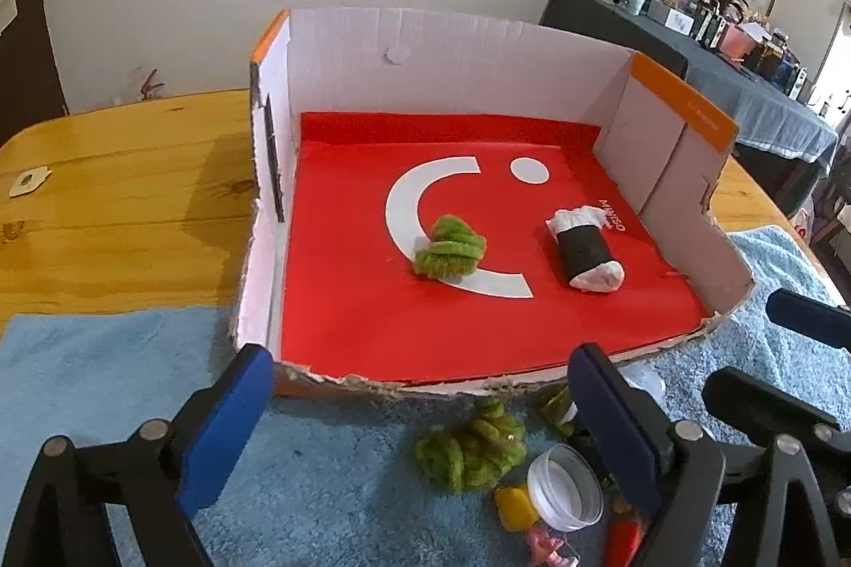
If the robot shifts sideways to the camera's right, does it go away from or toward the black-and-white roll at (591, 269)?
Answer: Toward.
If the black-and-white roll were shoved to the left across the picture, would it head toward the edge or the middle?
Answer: The middle.
